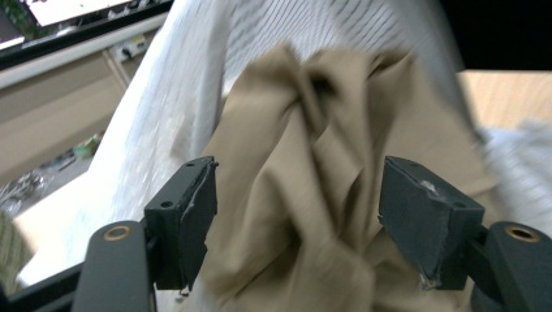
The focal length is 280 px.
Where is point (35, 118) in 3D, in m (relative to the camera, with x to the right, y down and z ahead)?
(-1.012, -0.158, 1.178)

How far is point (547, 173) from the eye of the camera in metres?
0.250

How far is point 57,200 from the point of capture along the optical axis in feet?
1.283

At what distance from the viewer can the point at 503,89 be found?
14.39 inches

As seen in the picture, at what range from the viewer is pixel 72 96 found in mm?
1248

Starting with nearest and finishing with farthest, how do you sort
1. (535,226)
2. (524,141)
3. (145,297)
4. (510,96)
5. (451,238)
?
1. (145,297)
2. (451,238)
3. (535,226)
4. (524,141)
5. (510,96)

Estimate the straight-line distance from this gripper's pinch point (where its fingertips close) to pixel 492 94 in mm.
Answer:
377

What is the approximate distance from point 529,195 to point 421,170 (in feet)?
0.714

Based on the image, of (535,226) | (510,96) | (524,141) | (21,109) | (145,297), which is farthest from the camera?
(21,109)

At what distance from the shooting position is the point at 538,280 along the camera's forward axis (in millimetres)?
52

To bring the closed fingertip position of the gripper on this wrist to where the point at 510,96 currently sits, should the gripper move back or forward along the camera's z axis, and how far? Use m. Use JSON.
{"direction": "forward", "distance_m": 0.236}

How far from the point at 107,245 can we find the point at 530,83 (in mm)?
488

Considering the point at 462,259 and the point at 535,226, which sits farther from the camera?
the point at 535,226

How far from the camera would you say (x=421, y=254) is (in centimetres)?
8.0

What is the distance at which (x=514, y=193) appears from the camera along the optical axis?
0.236 meters

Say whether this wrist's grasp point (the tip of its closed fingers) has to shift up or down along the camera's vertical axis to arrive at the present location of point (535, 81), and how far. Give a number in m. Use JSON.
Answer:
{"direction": "up", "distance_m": 0.105}

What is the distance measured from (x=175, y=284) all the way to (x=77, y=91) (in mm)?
1500

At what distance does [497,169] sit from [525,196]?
3.3cm

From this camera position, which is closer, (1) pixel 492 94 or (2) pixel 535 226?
(2) pixel 535 226

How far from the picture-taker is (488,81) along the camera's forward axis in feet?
1.266

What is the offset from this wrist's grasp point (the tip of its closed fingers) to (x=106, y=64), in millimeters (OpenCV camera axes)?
(-799, -435, 1188)

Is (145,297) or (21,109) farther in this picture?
(21,109)

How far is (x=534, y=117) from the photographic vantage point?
31.2 cm

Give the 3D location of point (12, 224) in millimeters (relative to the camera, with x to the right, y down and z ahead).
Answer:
(-327, 84, 348)

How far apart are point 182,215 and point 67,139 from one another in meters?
1.529

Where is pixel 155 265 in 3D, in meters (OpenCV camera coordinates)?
(-0.029, 0.026, 0.067)

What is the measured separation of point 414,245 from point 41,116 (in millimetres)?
1532
